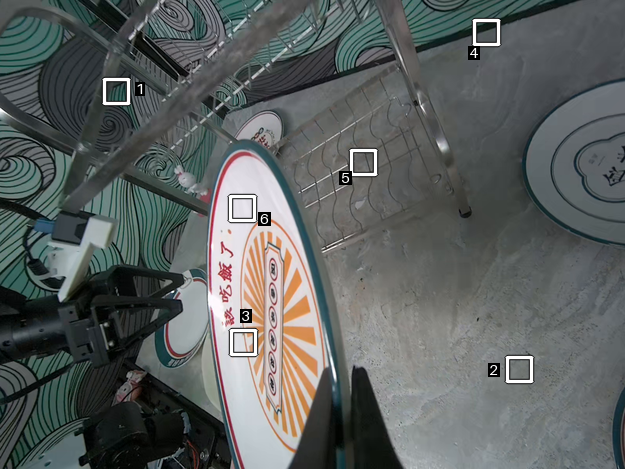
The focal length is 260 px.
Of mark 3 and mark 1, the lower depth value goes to mark 3.
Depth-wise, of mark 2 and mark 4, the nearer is mark 2.
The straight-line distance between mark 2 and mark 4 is 19.9in.
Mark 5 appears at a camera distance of 19.3in.
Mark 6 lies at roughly 7.0in from the camera.
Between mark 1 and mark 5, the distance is 25.8in.
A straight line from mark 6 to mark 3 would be 3.8in long.
